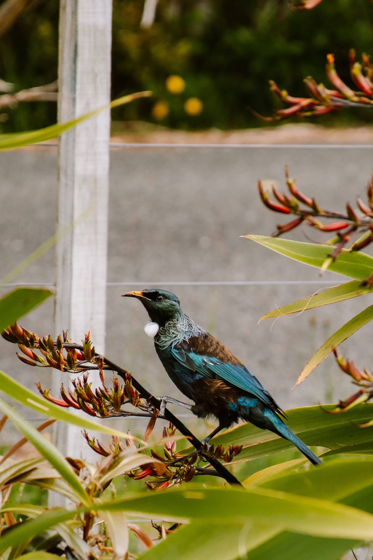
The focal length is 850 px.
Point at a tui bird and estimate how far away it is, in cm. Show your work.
Position in the image: (210, 372)
Edges: (128, 293), (314, 464)
Apparent span = √((314 - 128)² + (464 - 293)²) = 253 px
Physical span ≈ 29.2 cm
Distance from the camera = focal length · physical span / apparent span = 850 · 29.2 / 253 = 98.1 cm
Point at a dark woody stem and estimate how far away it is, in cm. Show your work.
Position in the image: (167, 416)
Edges: (64, 342), (241, 485)
Apparent span = √((241 - 64)² + (485 - 342)²) = 228 px
Physical span ≈ 24.7 cm
Distance from the camera = focal length · physical span / apparent span = 850 · 24.7 / 228 = 92.1 cm
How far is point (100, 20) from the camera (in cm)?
123.8
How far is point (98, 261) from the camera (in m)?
1.300
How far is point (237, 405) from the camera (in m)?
0.971
